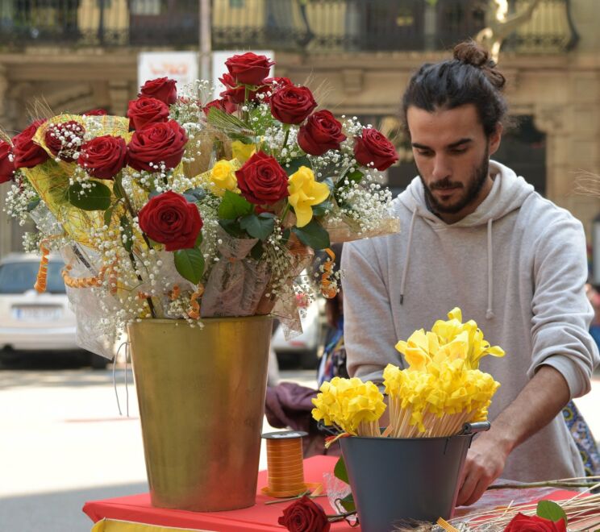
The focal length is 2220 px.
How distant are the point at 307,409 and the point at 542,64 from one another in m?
35.4

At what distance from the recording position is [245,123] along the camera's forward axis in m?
4.41

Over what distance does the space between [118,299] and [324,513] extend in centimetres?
74

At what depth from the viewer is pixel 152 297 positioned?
437cm

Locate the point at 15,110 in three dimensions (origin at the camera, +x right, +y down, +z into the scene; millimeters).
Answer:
(-5618, -3084, 43822)

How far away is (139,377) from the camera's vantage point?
4440 millimetres

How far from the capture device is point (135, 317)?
4411mm

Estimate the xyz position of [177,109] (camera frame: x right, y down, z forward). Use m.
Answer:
(-0.25, -0.32, 4.57)

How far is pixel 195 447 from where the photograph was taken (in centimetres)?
438

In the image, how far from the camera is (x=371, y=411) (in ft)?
12.2

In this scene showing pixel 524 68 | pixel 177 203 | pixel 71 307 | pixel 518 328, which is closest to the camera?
pixel 177 203

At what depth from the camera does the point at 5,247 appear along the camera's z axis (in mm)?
43434

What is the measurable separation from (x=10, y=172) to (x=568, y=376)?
1402mm

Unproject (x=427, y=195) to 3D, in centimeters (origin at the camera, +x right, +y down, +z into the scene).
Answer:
(34, -19, 602)

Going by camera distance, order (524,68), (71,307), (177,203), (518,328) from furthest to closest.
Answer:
1. (524,68)
2. (518,328)
3. (71,307)
4. (177,203)

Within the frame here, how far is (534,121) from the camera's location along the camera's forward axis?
1731 inches

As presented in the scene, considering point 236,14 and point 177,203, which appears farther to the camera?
point 236,14

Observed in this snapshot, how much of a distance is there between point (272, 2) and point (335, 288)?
39624 millimetres

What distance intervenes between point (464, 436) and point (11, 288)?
2487 centimetres

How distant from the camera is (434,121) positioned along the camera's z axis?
553cm

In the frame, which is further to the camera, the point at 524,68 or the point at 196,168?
the point at 524,68

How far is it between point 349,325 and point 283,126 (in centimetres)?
160

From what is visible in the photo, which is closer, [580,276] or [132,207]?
[132,207]
